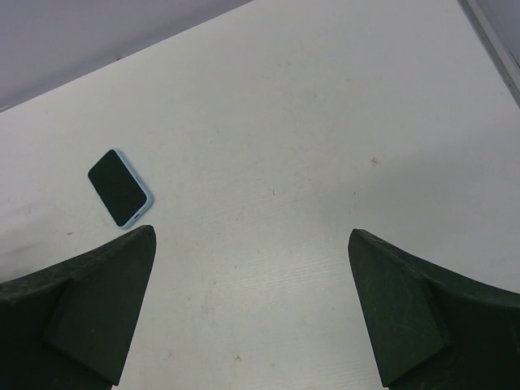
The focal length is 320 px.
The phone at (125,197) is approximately 7 cm in width.
